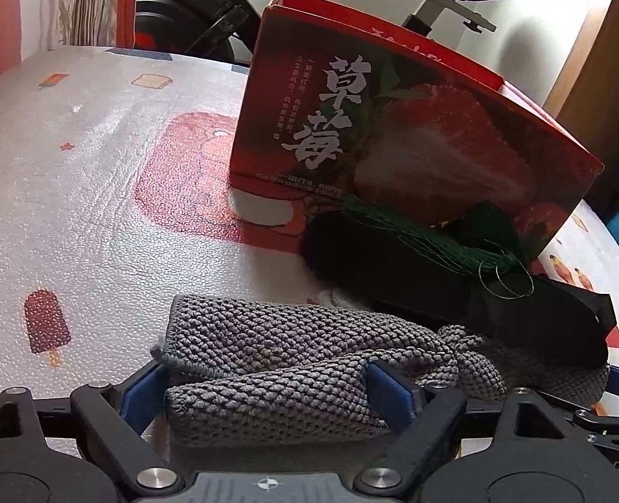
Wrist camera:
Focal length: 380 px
What's the z-distance of the point at (19, 184) from the camera? Answer: about 20.1 cm
What's the depth of the point at (150, 226) in this frame? Answer: about 21.5 cm
Depth to the point at (341, 139), please. Answer: about 26.0 cm
What depth does the camera see the point at (214, 218) at? Answer: about 23.8 cm
Tell me whether the point at (391, 299) is closer to the camera than the point at (205, 9). Answer: yes
How distant is the point at (548, 483) from the point at (214, 218)? Answer: about 22.5 cm
If I'm looking through this camera, how far away is the point at (548, 483)? Answer: about 4.9 cm
